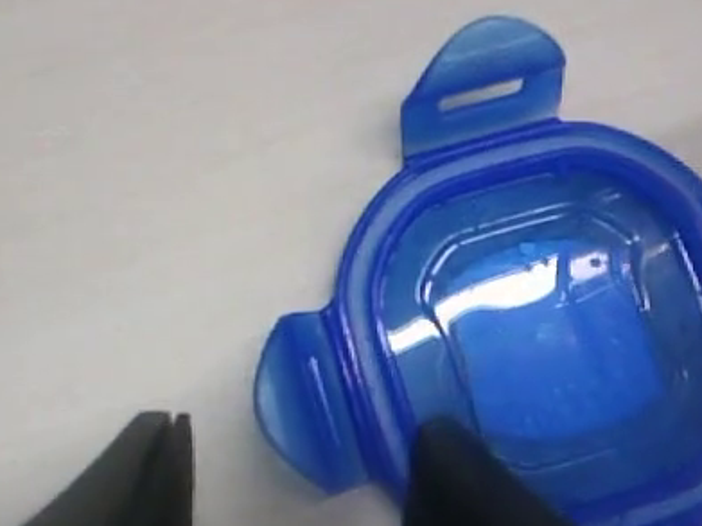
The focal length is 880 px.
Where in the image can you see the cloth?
I can't tell, because I don't see any cloth.
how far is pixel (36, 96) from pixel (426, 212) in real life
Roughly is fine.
86 millimeters
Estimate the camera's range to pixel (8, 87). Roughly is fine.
187 millimeters
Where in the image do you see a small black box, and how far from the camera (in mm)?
No small black box in view, so I can't say.
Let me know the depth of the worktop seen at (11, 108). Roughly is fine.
186 millimeters
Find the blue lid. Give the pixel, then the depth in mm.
(557, 325), 179 millimeters
